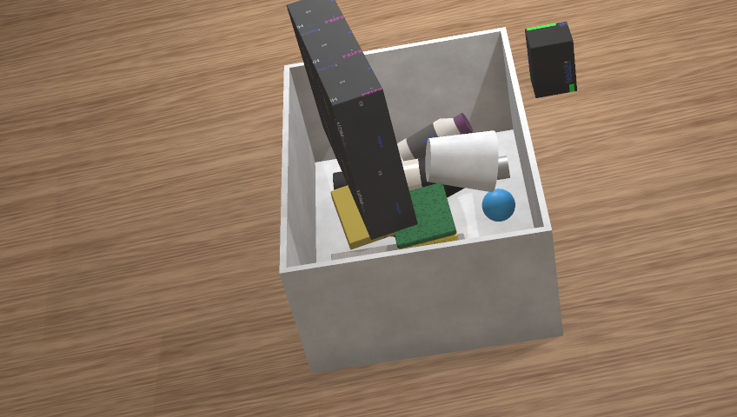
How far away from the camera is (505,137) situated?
1693 millimetres

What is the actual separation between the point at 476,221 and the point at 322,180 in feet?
0.806

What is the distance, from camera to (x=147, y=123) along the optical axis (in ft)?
6.167

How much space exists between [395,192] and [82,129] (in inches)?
28.38

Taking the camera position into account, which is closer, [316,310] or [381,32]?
[316,310]

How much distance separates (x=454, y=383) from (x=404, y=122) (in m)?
0.443

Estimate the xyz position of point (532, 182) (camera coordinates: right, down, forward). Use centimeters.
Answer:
(19.0, -3.1, 140.2)

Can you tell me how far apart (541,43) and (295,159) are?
0.411 m

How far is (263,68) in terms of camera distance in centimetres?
193.7

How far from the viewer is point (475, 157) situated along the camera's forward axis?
4.742 feet

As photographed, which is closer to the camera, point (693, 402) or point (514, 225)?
point (693, 402)

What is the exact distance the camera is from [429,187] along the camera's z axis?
1.465m

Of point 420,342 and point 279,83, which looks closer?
point 420,342

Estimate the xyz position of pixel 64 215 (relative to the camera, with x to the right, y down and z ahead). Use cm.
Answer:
(-43.9, 0.9, 174.7)

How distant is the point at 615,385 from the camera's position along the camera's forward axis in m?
1.343

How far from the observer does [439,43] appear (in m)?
1.604

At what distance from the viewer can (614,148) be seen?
1.640m
